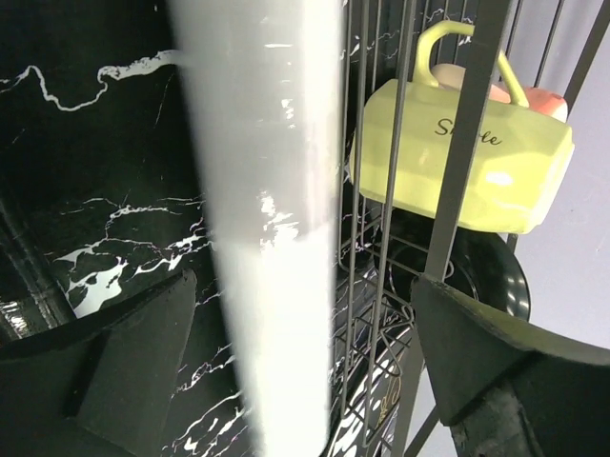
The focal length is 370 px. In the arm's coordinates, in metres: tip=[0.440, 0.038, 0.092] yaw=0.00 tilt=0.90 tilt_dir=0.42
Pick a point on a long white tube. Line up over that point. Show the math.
Long white tube: pixel (261, 73)
Going straight down, the gripper lands at: (185, 215)
Gap right in the picture ≈ 0.019 m
Gap up in the picture ≈ 0.072 m
Picture right, in the arm's axes = (cos(yaw), sin(yaw)) = (cos(0.00), sin(0.00)) = (1.000, 0.000)
Picture up, in the arm's axes = (-sin(yaw), cos(yaw)) = (0.000, 1.000)
Move = gap right · picture right + gap up · picture up = 0.019 · (1.000, 0.000) + 0.072 · (0.000, 1.000) = (0.019, 0.072) m
New position = tip + move = (0.440, 0.038) + (0.019, 0.072) = (0.459, 0.110) m
Distance to move = √(0.019² + 0.072²) = 0.074 m
Lined up before moving (within 0.02 m)? 0.074 ≥ 0.02, so no
